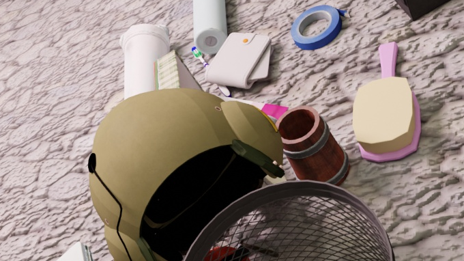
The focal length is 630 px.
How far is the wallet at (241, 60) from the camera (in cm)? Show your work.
Edge pixels: (205, 68), (268, 68)
True size parallel to the image plane ≈ 11.3 cm
Size in the image = 268 − 205 = 63 px
Distance = focal length × true size / size in the image = 630 × 11.3 / 63 = 113.0 cm
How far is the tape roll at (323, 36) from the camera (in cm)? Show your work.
Edge pixels: (291, 27), (341, 27)
True size parallel to the image plane ≈ 8.9 cm
Size in the image = 341 − 291 = 50 px
Distance = focal length × true size / size in the image = 630 × 8.9 / 50 = 112.1 cm
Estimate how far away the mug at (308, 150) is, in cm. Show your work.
Edge pixels: (288, 110), (337, 185)
True size parallel to the image plane ≈ 12.9 cm
Size in the image = √((337 − 288)² + (185 − 110)²) = 90 px
Distance = focal length × true size / size in the image = 630 × 12.9 / 90 = 90.3 cm
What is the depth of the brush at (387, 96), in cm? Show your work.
Edge pixels: (380, 44), (408, 155)
True size parallel to the image plane ≈ 16.9 cm
Size in the image = √((408 − 380)² + (155 − 44)²) = 114 px
Distance = focal length × true size / size in the image = 630 × 16.9 / 114 = 93.4 cm
